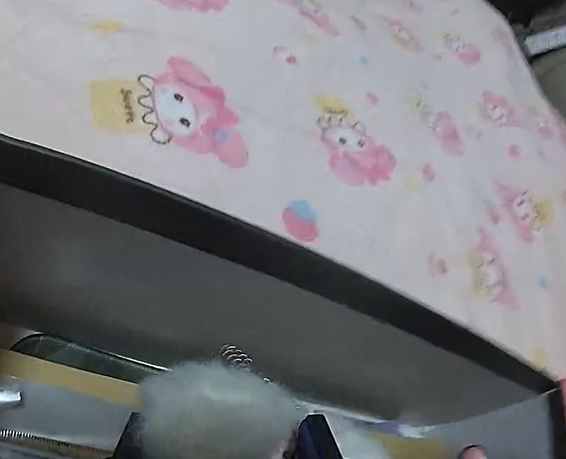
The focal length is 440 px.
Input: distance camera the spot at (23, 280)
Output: About 12.5 centimetres.
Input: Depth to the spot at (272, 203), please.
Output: About 26.6 centimetres.
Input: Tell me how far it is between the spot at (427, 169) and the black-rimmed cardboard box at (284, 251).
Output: About 33.4 centimetres.
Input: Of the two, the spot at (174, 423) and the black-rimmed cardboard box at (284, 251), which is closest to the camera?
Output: The spot at (174, 423).
